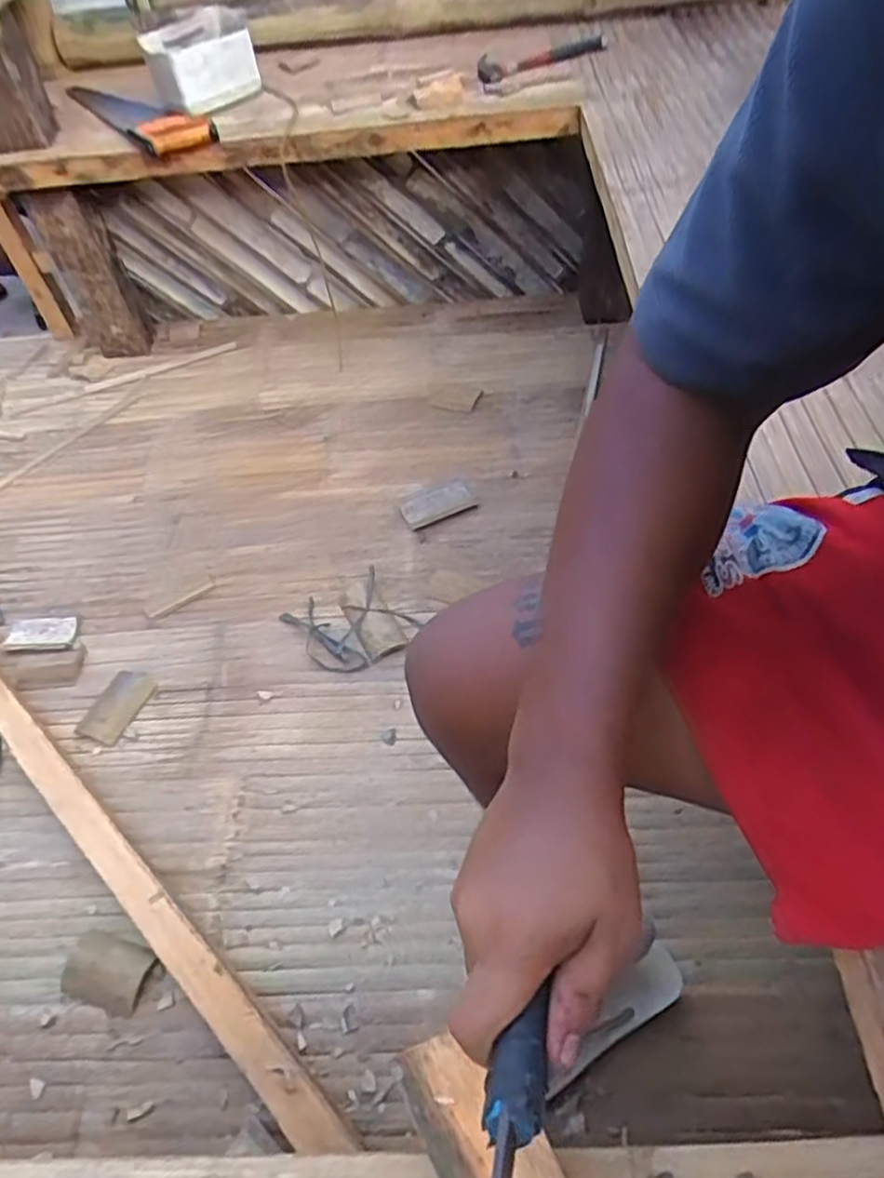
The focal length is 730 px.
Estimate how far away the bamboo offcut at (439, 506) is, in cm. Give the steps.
Edges: (402, 518), (473, 489)
True size ≈ 13.9 cm
Size in pixels = √((473 − 402)² + (518 − 489)²) = 77 px
Depth = focal length × true size ÷ size in pixels = 730 × 13.9 ÷ 77 = 131.8 cm
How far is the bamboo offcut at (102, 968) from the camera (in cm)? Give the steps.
Edges: (68, 954), (143, 987)
True size ≈ 9.9 cm
Size in pixels = √((143 − 68)² + (987 − 954)²) = 82 px
Depth = focal length × true size ÷ size in pixels = 730 × 9.9 ÷ 82 = 88.1 cm
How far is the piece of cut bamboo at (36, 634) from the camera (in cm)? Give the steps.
Edges: (6, 637), (78, 632)
True size ≈ 12.2 cm
Size in pixels = √((78 − 6)² + (637 − 632)²) = 72 px
Depth = focal length × true size ÷ size in pixels = 730 × 12.2 ÷ 72 = 123.7 cm
